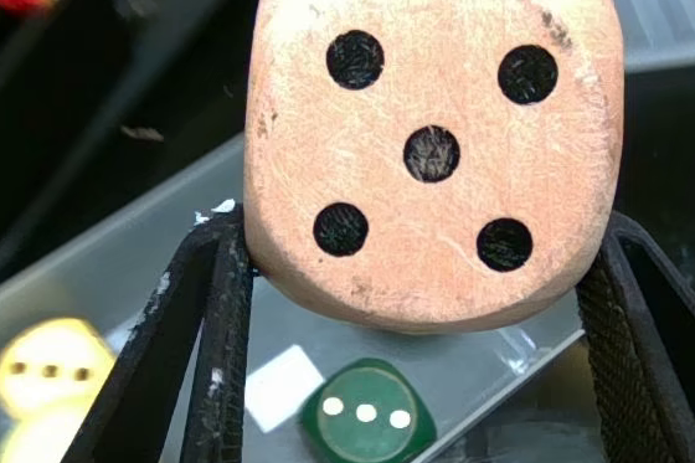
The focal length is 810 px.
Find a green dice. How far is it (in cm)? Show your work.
Pixel: (366, 426)
Edges: (321, 458), (411, 386)
Size in the image = sqrt((411 - 321)^2 + (458 - 386)^2) = 115 px
True size: about 5.0 cm
Distance = focal length * true size / size in the image = 810 * 5.0 / 115 = 35.2 cm
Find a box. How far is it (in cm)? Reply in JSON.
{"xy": [130, 271], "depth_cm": 39.6}
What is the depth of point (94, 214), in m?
0.46
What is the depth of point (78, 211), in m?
0.46
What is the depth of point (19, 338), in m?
0.38
